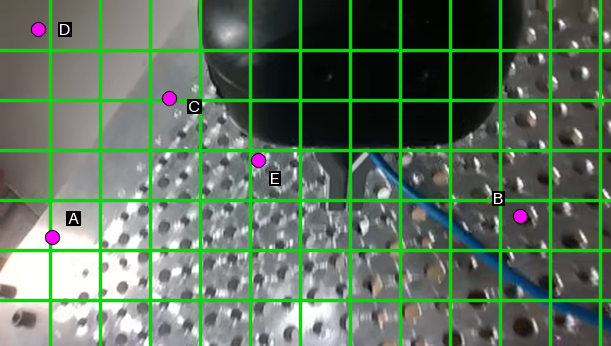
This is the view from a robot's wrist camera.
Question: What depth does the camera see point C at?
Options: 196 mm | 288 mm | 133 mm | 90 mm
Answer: 288 mm

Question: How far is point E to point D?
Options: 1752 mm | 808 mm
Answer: 1752 mm

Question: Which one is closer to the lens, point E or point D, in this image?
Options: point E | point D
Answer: point E

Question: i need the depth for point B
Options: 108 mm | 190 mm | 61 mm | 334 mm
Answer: 190 mm

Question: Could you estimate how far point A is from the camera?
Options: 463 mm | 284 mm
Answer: 284 mm

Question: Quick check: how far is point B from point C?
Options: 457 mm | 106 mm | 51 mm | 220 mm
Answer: 220 mm

